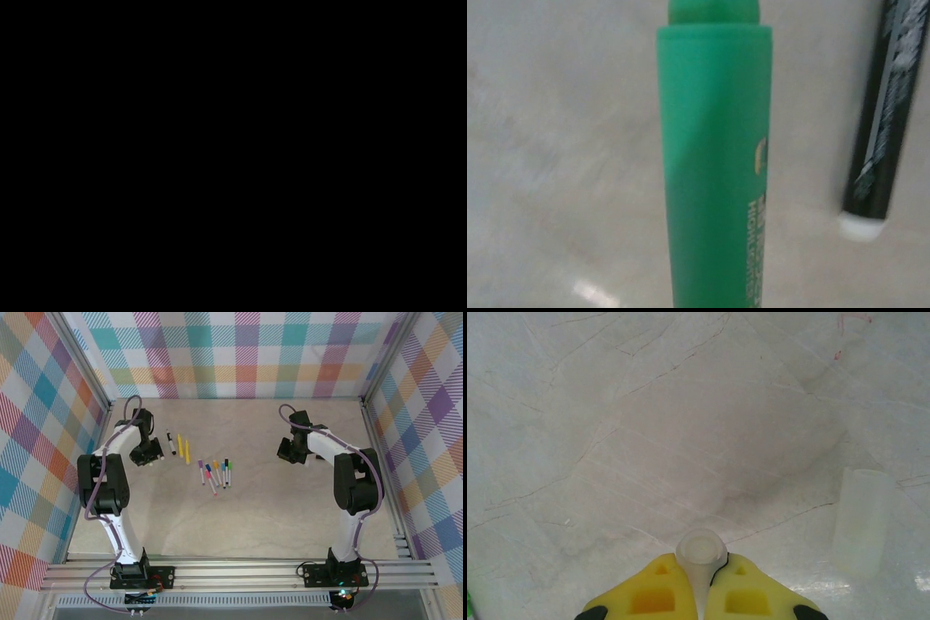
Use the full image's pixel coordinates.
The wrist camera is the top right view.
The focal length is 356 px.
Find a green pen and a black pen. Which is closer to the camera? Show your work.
Green pen: pixel (714, 188), depth: about 7.0 cm
Black pen: pixel (885, 116), depth: about 10.9 cm
Compare the depths: 7.0 < 10.9
Answer: green pen
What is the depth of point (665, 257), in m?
0.136
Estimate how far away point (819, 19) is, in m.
0.115
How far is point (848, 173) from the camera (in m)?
0.127
